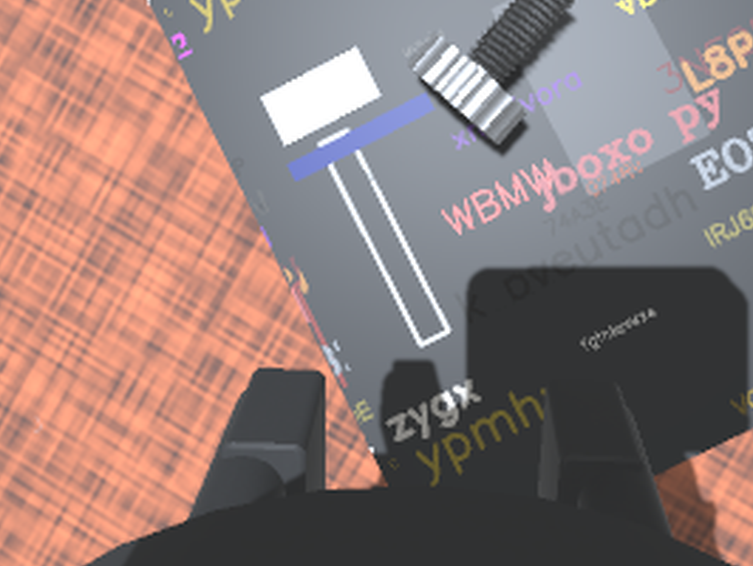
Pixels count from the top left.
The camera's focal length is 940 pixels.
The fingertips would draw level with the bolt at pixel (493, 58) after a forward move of 96 mm.
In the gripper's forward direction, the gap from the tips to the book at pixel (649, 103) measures 107 mm.
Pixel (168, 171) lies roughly 158 mm from the fingertips.
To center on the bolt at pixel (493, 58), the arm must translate right.
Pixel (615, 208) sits 230 mm from the camera.
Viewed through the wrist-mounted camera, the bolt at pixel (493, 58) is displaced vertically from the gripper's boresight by 38 mm up.
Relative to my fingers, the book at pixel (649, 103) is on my right.
